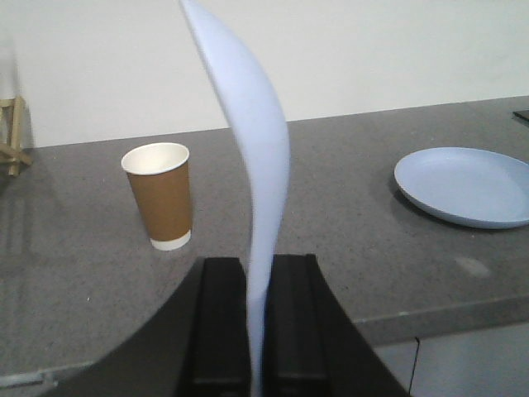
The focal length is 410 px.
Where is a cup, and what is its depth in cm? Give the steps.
Position in the image: (166, 229)
Edge pixels: (154, 143), (159, 249)
Span in the image = sqrt((159 - 154)^2 + (249 - 143)^2) = 106 px
Real span ≈ 15.2 cm
Depth = focal length * real span / span in the image = 410 * 15.2 / 106 = 58.8 cm
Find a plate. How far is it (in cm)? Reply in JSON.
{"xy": [474, 188], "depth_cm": 65.3}
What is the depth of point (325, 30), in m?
0.892
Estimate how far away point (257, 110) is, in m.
0.096
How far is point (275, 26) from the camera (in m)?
0.876
